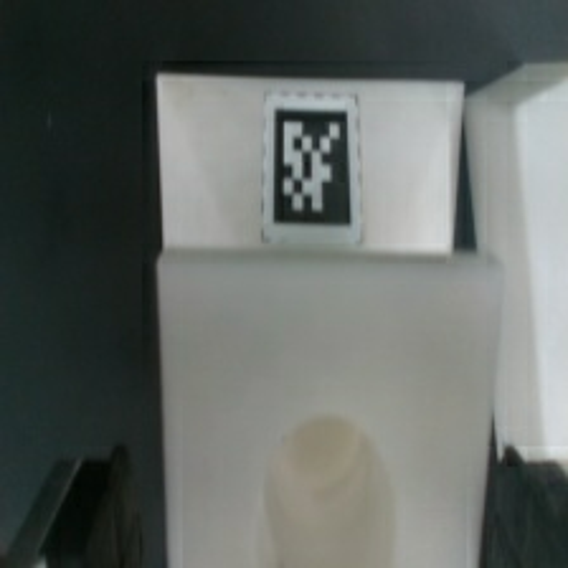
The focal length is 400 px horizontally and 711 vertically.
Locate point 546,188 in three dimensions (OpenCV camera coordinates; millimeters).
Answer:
(62, -12, 97)

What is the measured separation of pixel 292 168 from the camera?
107mm

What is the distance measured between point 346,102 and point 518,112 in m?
0.042

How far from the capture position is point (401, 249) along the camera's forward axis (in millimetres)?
110

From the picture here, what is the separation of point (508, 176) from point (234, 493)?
81mm

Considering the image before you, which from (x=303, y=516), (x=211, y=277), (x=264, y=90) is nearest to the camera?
(x=211, y=277)

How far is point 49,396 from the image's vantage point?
13.6cm

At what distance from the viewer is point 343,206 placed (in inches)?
4.20

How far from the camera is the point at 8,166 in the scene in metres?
0.124

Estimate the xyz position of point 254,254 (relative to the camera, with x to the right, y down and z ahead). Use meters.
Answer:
(-0.005, -0.002, 0.065)

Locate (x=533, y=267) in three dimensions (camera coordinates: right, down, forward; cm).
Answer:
(6.1, -0.2, 10.0)

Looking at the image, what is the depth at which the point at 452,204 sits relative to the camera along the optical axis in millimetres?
113

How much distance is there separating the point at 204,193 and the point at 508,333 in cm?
9.0

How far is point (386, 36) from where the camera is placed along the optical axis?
0.121 metres

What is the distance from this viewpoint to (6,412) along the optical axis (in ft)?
0.450

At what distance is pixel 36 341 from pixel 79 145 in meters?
0.041

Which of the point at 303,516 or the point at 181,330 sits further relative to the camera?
the point at 303,516

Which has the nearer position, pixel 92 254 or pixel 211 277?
pixel 211 277

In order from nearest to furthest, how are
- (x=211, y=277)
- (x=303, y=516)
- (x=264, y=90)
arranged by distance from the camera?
(x=211, y=277)
(x=303, y=516)
(x=264, y=90)

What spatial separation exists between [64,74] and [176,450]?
0.087 m

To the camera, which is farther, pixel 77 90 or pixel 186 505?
pixel 77 90

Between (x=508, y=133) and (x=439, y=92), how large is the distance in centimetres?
2.0

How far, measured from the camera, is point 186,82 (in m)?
0.111
